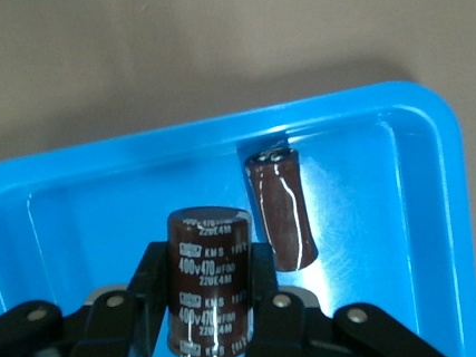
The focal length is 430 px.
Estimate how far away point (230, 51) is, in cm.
23.8
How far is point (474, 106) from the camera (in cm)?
25.1
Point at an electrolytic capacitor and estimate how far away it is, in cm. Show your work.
Position in the image: (272, 170)
Edge pixels: (269, 150), (293, 270)
Span in pixels = sqrt((293 - 269)**2 + (270 - 150)**2) = 122 px
True span ~ 6.5 cm
Distance = focal length * true span / span in pixels = 430 * 6.5 / 122 = 22.9 cm
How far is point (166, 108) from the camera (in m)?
0.241
